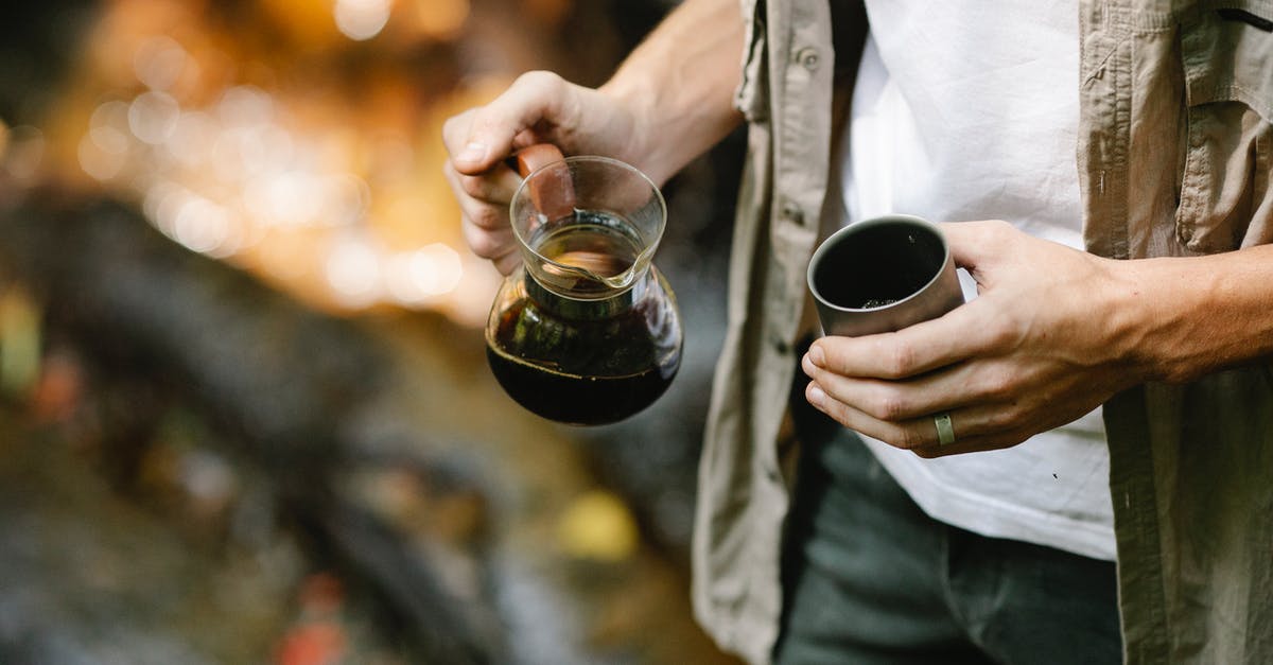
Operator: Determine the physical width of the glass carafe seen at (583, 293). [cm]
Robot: Approx. 10.0 centimeters.
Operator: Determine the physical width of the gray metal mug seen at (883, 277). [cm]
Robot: Approx. 7.5 centimeters.
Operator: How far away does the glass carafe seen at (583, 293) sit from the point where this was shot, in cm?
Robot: Approx. 75.8 centimeters.
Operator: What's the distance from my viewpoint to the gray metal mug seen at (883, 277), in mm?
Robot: Approx. 734 millimeters.
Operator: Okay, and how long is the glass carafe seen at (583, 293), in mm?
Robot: Approx. 151 millimeters.
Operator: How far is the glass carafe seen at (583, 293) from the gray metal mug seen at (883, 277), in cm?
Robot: Approx. 16.2 centimeters.
